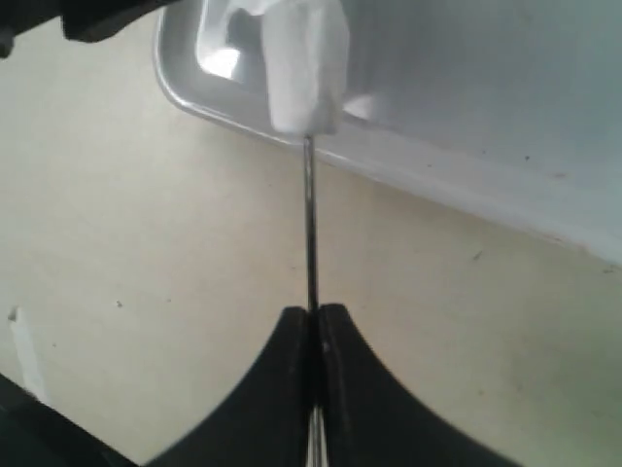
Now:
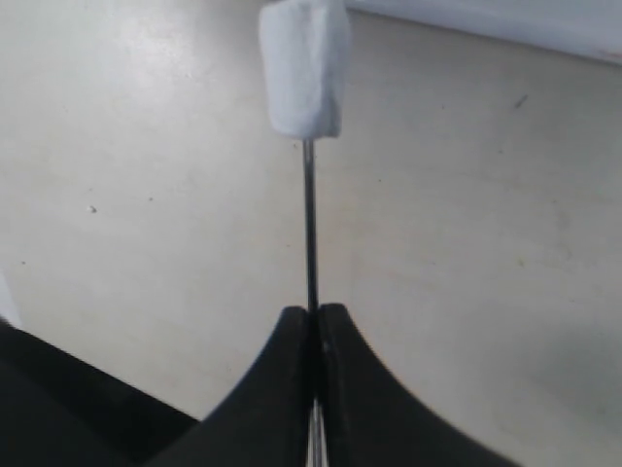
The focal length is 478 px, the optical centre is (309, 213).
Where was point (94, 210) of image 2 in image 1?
[120, 305]
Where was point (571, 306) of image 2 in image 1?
[525, 434]
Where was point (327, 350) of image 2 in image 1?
on the gripper
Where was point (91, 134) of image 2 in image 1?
[123, 239]
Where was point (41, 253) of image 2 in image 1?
[72, 336]
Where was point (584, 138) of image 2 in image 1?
[530, 292]
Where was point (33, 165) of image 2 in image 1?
[71, 260]
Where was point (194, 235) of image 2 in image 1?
[206, 336]
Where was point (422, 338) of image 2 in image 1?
hidden
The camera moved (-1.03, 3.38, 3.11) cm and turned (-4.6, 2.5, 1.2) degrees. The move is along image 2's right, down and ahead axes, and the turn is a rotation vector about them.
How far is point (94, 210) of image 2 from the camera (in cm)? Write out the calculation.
Match in image 1: (120, 305)
Lens distortion: small
Without the rotation = (120, 305) rotated by (4.6, -2.5, -1.2) degrees = (100, 271)
Parallax in y = 271 - 210 = 61 px
Pixels from centre = 271 - 213 = 58 px
Depth = (focal length * move down - pixels from centre * move ahead) / parallax = (478 * 3.38 - 58 * 3.11) / 61 = (1615.64 - 180.38) / 61 = 1435.26 / 61 = 23.5 cm
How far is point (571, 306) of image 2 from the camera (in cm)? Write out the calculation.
Match in image 1: (525, 434)
Lens distortion: small
Without the rotation = (525, 434) rotated by (4.6, -2.5, -1.2) degrees = (498, 381)
Parallax in y = 381 - 306 = 75 px
Pixels from centre = 381 - 213 = 168 px
Depth = (focal length * move down - pixels from centre * move ahead) / parallax = (478 * 3.38 - 168 * 3.11) / 75 = (1615.64 - 522.48) / 75 = 1093.16 / 75 = 14.6 cm
